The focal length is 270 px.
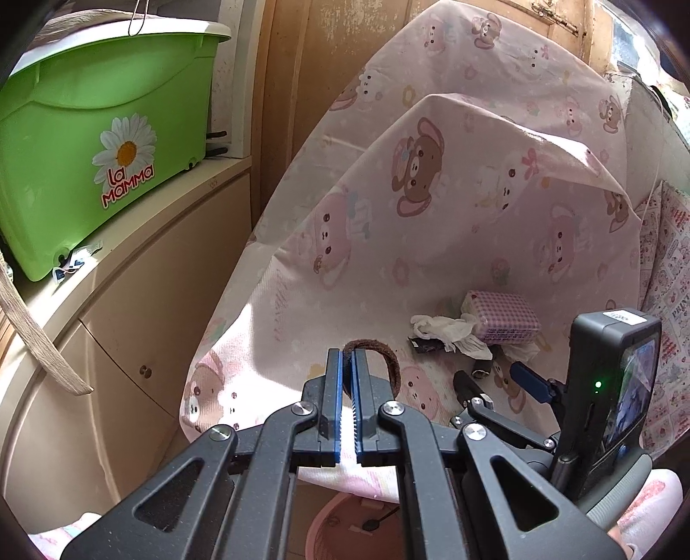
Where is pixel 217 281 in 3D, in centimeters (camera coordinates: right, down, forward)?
(-25.7, -1.2, 50.0)

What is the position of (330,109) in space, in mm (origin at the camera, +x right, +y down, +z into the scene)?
(-14, -210, 261)

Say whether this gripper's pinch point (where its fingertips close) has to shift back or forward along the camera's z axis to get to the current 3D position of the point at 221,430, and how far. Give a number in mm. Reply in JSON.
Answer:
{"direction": "back", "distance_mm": 64}

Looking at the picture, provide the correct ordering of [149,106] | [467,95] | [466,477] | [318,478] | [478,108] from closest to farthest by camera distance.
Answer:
1. [466,477]
2. [318,478]
3. [478,108]
4. [149,106]
5. [467,95]

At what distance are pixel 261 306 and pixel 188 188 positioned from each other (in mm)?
285

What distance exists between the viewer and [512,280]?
251mm

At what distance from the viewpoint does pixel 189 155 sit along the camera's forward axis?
1.202 ft

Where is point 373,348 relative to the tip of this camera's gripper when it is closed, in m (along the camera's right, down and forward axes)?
(0.017, 0.000, 0.016)

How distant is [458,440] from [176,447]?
0.623 meters

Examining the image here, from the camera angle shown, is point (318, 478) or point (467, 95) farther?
point (467, 95)

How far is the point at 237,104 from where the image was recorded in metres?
0.372

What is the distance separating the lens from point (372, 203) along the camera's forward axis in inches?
8.96

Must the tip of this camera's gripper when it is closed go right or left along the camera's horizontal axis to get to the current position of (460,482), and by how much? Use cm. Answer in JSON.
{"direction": "right", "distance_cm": 3.5}

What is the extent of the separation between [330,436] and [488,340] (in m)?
0.198

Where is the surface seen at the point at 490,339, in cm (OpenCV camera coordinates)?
(13.4, 4.7, 21.2)

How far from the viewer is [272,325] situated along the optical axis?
0.199 meters

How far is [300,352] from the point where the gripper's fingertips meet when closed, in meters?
0.082

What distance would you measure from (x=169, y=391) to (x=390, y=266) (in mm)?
460

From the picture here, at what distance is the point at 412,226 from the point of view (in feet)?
0.815

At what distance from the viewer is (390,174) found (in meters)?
0.221

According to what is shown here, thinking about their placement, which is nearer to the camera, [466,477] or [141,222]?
[466,477]

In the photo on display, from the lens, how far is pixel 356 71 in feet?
1.437

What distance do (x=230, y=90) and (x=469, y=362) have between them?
22.56 inches

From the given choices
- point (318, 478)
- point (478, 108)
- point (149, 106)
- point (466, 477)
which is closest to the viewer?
point (466, 477)

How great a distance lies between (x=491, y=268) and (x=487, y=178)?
0.342ft

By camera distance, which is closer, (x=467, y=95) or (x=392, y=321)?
(x=392, y=321)

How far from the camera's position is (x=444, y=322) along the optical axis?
21.5 centimetres
